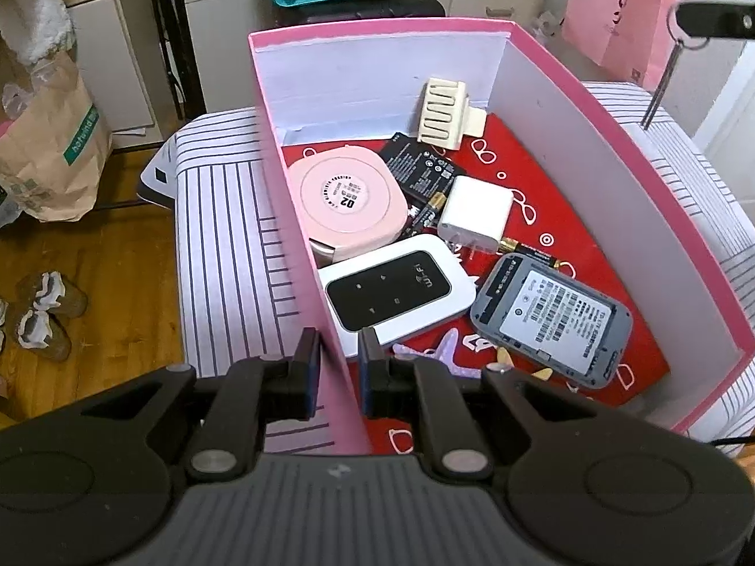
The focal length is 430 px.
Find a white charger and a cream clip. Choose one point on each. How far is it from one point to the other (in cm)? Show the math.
White charger: at (474, 214), depth ≈ 27.0 cm
Cream clip: at (446, 113), depth ≈ 30.4 cm
Difference across the image ≈ 7.8 cm
Depth difference = 30.4 - 27.0 = 3.4 cm
Distance = sqrt(difference across the image^2 + depth difference^2) = sqrt(7.8^2 + 3.4^2) = 8.5 cm
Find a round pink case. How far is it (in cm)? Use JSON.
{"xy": [345, 196], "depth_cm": 26.7}
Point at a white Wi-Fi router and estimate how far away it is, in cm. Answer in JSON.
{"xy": [397, 288], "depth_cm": 24.8}
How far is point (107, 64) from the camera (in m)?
1.000
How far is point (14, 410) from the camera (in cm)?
78.4
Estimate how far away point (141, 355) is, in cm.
90.7
